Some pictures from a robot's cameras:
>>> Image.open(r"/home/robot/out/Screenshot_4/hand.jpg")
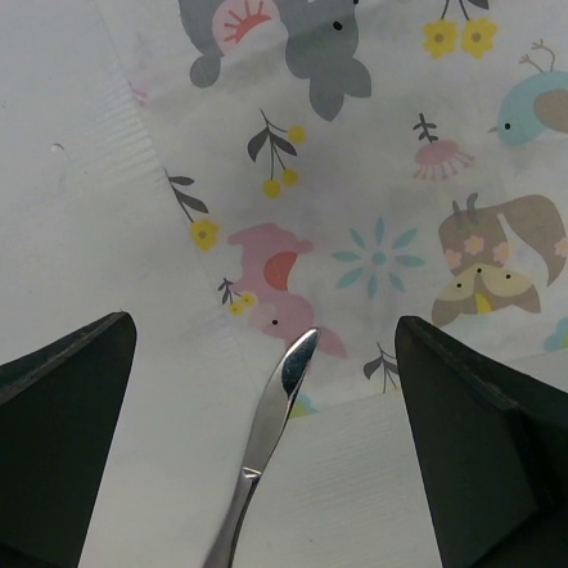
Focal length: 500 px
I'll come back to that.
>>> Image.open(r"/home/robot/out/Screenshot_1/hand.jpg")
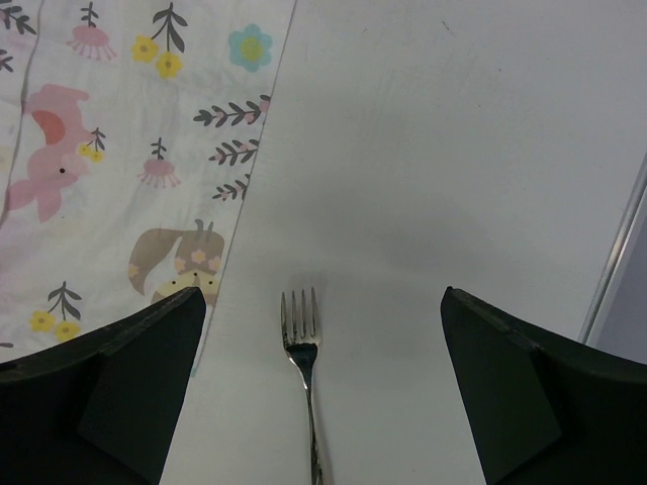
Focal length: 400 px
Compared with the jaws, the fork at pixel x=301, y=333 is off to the left.
